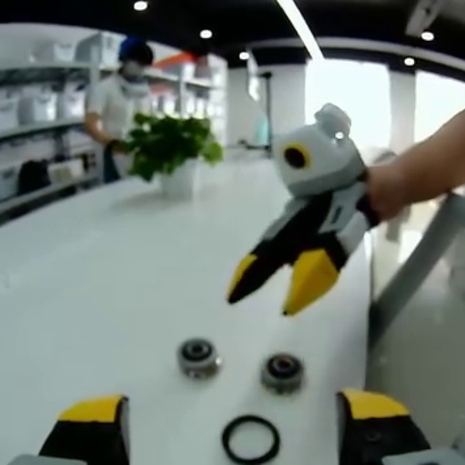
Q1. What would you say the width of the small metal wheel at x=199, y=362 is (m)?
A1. 0.039 meters

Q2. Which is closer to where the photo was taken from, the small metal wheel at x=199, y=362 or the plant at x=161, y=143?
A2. the small metal wheel

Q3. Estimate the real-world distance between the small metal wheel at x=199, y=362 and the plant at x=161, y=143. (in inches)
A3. 28.8 inches

